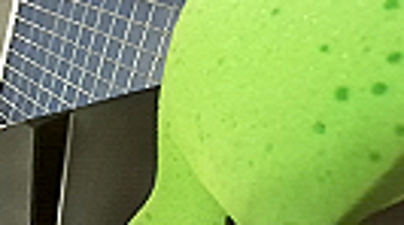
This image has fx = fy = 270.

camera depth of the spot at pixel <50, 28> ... 725 mm
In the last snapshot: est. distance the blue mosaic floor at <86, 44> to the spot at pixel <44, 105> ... 229 mm
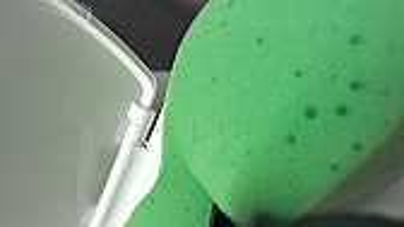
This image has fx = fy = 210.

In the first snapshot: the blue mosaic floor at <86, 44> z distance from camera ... 660 mm
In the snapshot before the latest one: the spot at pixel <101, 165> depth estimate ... 324 mm
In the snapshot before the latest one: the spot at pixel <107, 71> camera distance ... 628 mm
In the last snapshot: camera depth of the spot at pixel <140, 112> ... 237 mm
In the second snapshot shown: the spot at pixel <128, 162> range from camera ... 253 mm
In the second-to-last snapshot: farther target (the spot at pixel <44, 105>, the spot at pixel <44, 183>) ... the spot at pixel <44, 105>
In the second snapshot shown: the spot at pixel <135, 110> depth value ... 239 mm
